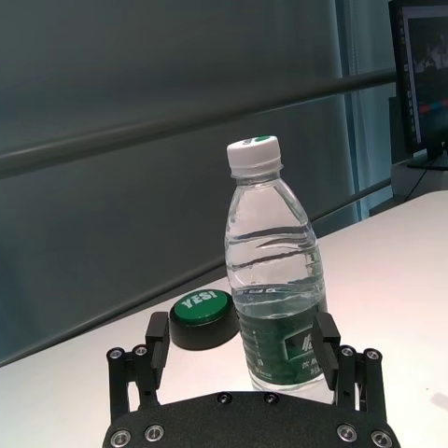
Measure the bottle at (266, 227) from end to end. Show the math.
True size ~ 17.0 cm
Edge pixels: (252, 138), (294, 389)
Size in the image = sqrt((294 - 252)**2 + (389 - 138)**2) = 254 px
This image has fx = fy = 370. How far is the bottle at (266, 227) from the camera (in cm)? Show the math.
Distance = focal length * true size / size in the image = 370 * 17.0 / 254 = 24.8 cm
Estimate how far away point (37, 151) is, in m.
0.631
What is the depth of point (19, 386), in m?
0.403
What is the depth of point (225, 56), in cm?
106.8
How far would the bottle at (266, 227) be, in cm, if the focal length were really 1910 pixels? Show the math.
Distance = focal length * true size / size in the image = 1910 * 17.0 / 254 = 127.8 cm
